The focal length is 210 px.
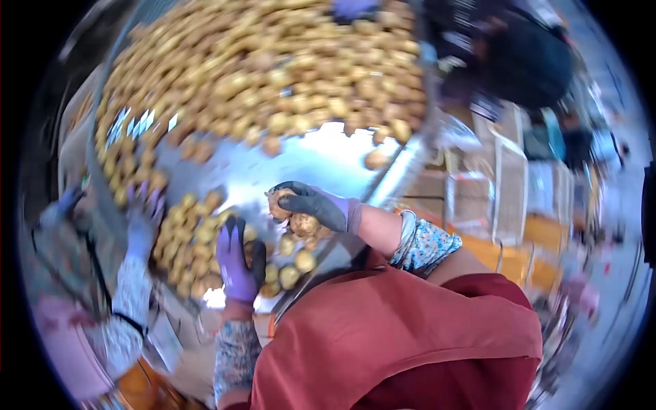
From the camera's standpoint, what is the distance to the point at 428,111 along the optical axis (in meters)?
0.419

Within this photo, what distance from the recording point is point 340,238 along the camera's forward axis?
17.17 inches

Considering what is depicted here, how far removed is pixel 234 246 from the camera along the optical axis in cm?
32.4

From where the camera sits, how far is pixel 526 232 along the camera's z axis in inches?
52.16

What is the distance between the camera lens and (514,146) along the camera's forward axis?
2.541ft

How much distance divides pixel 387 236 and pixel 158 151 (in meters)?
0.525

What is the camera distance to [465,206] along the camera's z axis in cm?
94.8

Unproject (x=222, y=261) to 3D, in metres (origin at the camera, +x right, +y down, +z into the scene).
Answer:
(-0.206, 0.085, 0.327)

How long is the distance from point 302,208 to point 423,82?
422 mm

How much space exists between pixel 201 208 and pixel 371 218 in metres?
0.351

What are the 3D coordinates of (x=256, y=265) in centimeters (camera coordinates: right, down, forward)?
(-14.3, 9.1, 34.4)

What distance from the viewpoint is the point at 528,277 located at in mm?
733

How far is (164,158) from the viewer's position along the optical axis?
339 mm

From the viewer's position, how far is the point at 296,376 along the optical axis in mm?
176

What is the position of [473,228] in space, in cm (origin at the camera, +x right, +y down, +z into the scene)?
(68.7, 7.2, 90.6)
